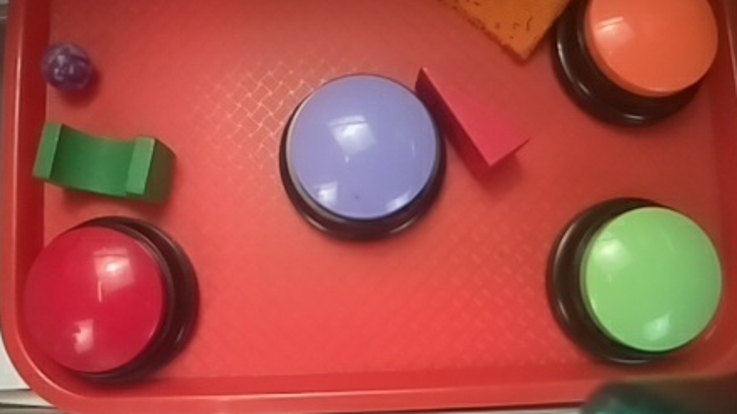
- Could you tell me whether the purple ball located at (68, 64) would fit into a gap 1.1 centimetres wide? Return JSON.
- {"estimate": false}
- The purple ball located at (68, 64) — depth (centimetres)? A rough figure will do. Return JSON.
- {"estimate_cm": 28}
